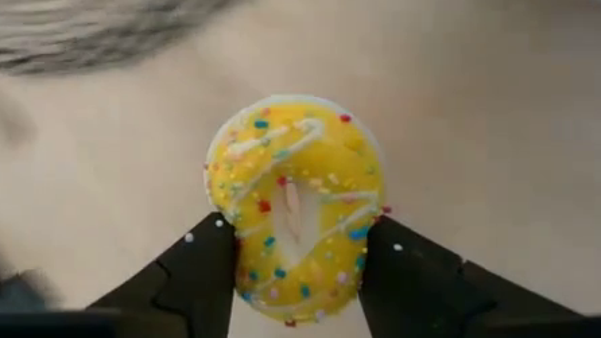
Which is further into the scene, the yellow sprinkled donut at pixel (293,191) or the surface at (156,3)? Return JSON.
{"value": "surface at (156,3)"}

Which is further into the scene, the surface at (403,259) or the surface at (496,62)? Return JSON.
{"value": "surface at (496,62)"}

Which is further into the scene, the surface at (59,55) or the surface at (333,248)? Return JSON.
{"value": "surface at (59,55)"}

Estimate the camera's range to the surface at (314,15). I need it in centimetres. Return JSON.
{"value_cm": 12.8}

Distance of the surface at (232,74) from the lens? I need it in centimetres. Return JSON.
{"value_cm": 14.5}

What is the direct line distance between the surface at (496,62) and the yellow sprinkled donut at pixel (293,191)? I need it in centimetres. Return JSON.
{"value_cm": 6.5}

